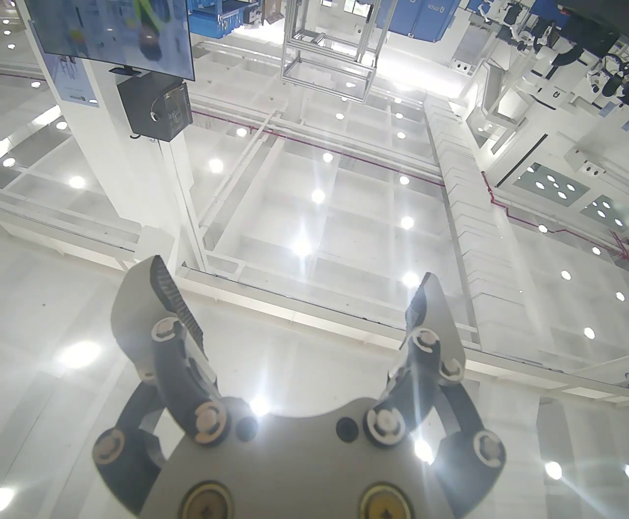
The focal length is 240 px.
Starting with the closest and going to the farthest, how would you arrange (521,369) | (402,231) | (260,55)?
(521,369) < (402,231) < (260,55)

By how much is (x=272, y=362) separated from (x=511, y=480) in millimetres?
2692

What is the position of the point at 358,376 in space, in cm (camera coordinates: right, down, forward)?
(67.3, 135.2, 275.9)

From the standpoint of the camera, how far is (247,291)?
2.61m

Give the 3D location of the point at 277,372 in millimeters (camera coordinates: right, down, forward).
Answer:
(-276, 1257, 2653)

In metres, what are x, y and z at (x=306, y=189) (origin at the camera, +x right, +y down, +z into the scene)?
(0.073, -1.252, 4.083)

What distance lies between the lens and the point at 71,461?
185.3cm

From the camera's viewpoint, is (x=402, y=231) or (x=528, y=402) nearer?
(x=528, y=402)

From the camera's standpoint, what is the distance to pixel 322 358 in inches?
111.07

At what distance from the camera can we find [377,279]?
11.025 feet

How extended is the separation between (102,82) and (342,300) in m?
2.84

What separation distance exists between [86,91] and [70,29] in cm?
33.2

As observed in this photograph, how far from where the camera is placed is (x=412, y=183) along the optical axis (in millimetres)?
4816

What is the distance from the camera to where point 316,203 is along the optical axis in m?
3.88

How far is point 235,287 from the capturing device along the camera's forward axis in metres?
2.62

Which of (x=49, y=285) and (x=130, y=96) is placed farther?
(x=49, y=285)

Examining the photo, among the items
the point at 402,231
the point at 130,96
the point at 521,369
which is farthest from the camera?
the point at 402,231

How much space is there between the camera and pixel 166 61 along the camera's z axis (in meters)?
1.00

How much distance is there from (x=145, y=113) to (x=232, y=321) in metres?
2.27

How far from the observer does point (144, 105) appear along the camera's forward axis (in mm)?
1186

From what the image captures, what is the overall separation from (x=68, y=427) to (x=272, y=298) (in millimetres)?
2355

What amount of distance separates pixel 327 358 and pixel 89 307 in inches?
113.75

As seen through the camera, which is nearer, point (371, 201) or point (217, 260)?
point (217, 260)
